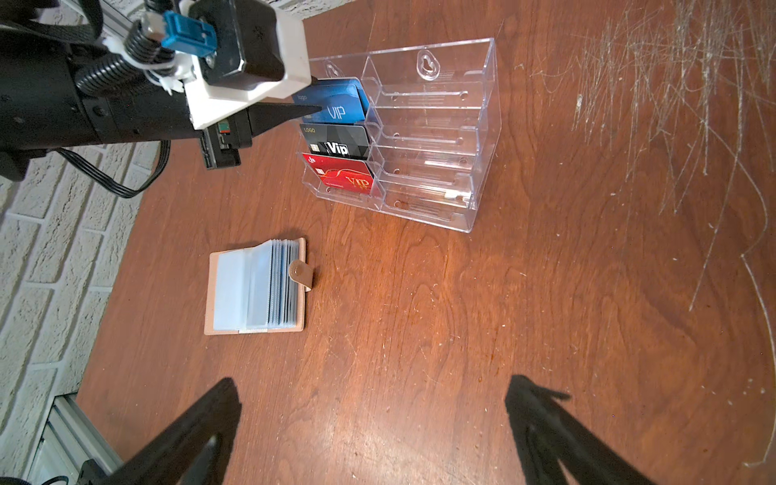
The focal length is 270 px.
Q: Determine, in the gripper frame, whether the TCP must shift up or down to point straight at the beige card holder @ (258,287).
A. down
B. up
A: A. down
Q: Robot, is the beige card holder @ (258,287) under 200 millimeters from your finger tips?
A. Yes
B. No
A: B. No
